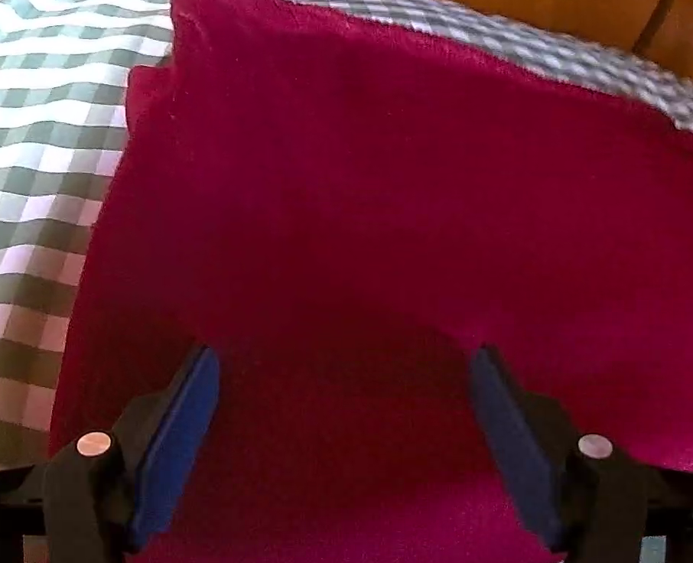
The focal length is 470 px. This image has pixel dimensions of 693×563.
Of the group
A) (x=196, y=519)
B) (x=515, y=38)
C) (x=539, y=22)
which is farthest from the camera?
(x=539, y=22)

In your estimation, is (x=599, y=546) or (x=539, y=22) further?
(x=539, y=22)

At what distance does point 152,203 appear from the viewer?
0.143m

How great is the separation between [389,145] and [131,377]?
0.128 m

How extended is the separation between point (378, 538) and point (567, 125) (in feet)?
0.693

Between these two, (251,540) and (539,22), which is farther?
(539,22)

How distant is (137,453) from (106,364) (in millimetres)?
49

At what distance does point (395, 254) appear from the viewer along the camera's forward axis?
156 millimetres

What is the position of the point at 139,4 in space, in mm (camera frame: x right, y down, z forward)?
(-136, -177, 245)

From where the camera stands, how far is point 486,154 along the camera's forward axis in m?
0.191

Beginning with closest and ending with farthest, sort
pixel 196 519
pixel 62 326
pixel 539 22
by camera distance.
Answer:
pixel 196 519, pixel 62 326, pixel 539 22

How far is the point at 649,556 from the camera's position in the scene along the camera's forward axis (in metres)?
0.130

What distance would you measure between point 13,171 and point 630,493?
0.235m

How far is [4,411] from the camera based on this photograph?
4.62 inches

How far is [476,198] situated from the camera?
0.177 metres

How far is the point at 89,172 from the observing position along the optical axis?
176 mm

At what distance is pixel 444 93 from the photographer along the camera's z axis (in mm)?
203

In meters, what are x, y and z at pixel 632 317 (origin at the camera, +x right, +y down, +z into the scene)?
(0.115, 0.017, 0.164)

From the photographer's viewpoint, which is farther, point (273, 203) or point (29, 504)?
point (273, 203)

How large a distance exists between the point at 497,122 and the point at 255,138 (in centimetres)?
11.3

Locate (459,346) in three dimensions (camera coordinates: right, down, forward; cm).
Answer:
(3.5, 2.1, 14.4)

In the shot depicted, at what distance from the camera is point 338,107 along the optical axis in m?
0.184

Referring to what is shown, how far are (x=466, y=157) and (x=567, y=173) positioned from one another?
0.179ft
